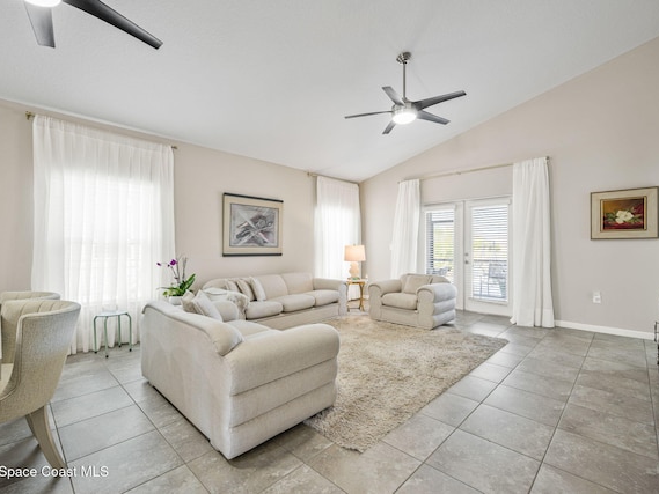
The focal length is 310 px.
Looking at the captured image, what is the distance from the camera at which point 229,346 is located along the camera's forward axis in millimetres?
1803

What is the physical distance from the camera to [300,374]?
2.08m

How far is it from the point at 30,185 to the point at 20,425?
2.50 metres

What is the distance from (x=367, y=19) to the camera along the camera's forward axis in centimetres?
298

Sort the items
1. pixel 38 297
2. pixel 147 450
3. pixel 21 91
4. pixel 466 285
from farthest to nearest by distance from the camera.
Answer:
pixel 466 285 → pixel 21 91 → pixel 38 297 → pixel 147 450

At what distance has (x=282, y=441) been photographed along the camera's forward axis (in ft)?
6.68

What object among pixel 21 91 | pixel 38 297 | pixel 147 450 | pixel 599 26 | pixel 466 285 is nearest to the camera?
pixel 147 450

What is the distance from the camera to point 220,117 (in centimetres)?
405

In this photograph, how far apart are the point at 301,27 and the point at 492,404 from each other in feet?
12.1

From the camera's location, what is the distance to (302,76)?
3591 millimetres

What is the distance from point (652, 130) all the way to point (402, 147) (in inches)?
135

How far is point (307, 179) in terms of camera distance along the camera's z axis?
6350 millimetres

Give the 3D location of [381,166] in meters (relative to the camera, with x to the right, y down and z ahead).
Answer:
(1.12, -1.76, 6.83)

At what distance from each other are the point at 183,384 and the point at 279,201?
3999 mm

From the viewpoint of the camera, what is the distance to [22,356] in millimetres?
1497

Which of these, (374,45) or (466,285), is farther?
(466,285)

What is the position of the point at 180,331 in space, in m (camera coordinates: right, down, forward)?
(-1.05, 0.59, 2.18)

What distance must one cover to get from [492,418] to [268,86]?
12.8 feet

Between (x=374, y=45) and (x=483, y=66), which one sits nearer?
(x=374, y=45)

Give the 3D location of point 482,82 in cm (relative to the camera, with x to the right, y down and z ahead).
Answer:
(212, -229, 442)

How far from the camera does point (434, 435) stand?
2132mm

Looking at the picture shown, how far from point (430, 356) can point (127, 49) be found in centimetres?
430

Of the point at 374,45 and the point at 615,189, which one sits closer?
the point at 374,45
